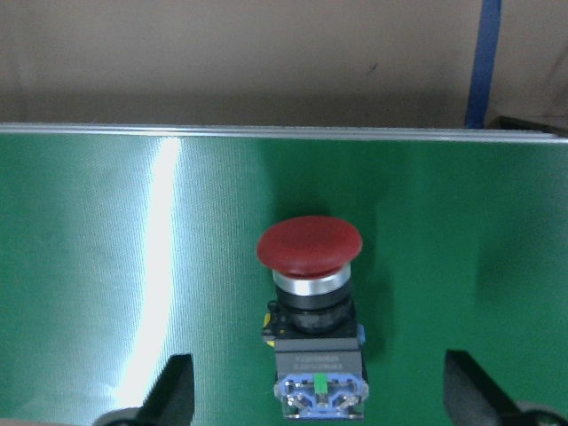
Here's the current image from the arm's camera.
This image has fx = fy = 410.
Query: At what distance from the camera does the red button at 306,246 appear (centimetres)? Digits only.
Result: 14.6
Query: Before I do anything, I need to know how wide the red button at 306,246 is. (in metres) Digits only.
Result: 0.038
